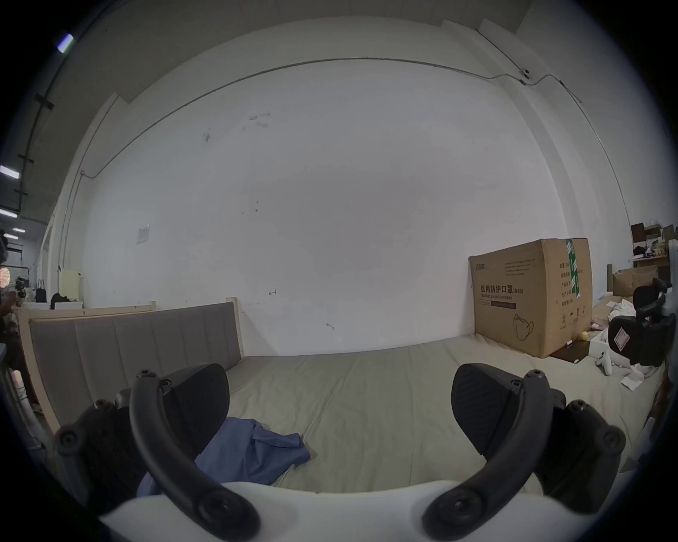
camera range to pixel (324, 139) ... 122 cm.
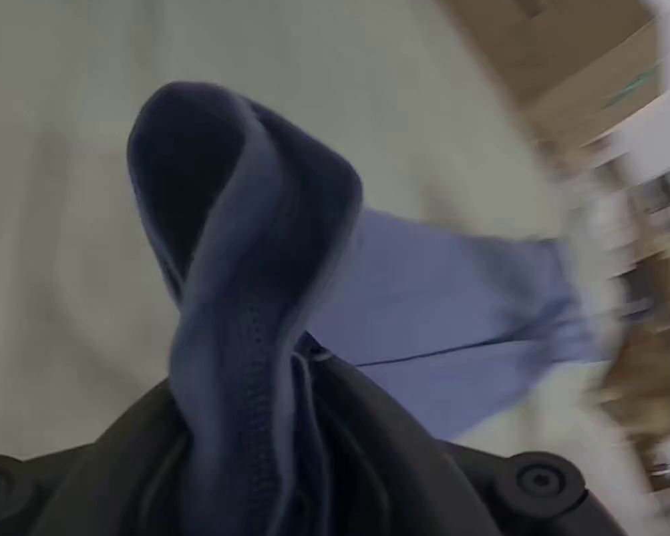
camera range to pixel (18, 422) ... 11 cm.
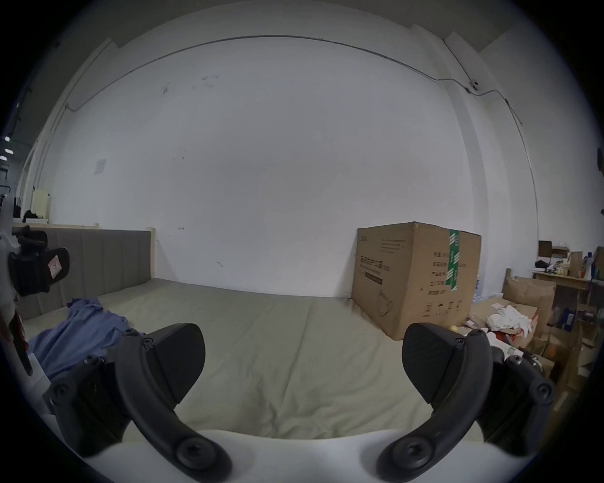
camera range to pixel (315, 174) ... 117 cm.
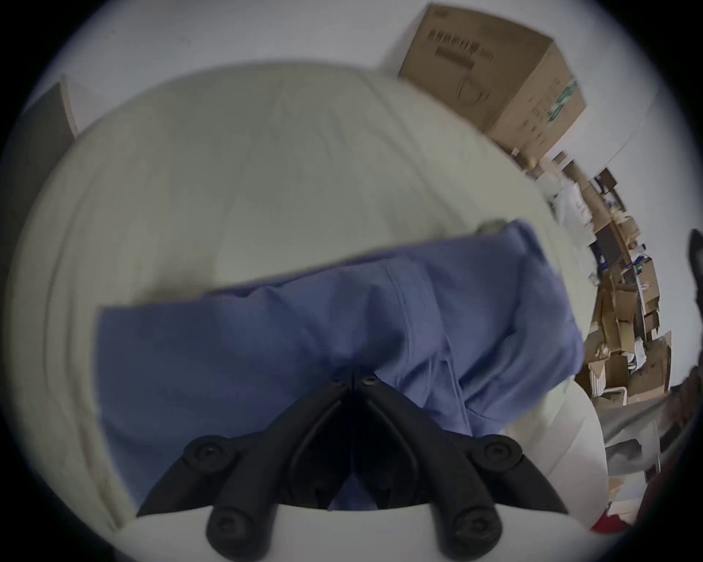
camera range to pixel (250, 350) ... 10 cm.
